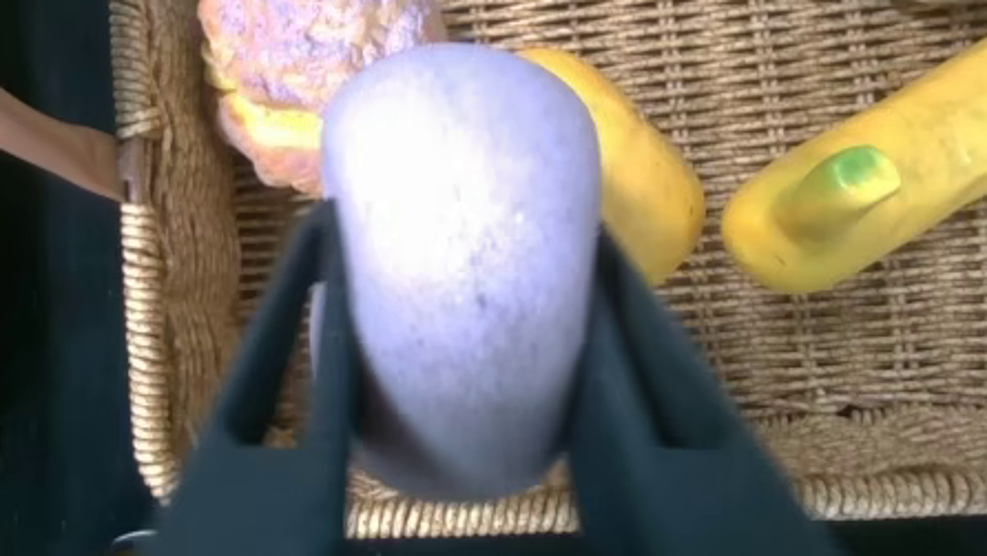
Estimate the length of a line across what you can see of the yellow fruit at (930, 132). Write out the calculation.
Physical size ≈ 3.4 cm
Opposite edges: (905, 89), (971, 202)
Size in pixels = √((971 − 905)² + (202 − 89)²) = 131 px
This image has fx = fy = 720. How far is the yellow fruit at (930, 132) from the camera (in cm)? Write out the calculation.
Distance from the camera = focal length × physical size / size in pixels = 720 × 3.4 / 131 = 18.7 cm
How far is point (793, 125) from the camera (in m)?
0.23
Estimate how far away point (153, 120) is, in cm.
18.7
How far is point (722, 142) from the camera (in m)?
0.23
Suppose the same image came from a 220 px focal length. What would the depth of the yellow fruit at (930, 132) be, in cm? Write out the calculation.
Distance from the camera = focal length × physical size / size in pixels = 220 × 3.4 / 131 = 5.7 cm
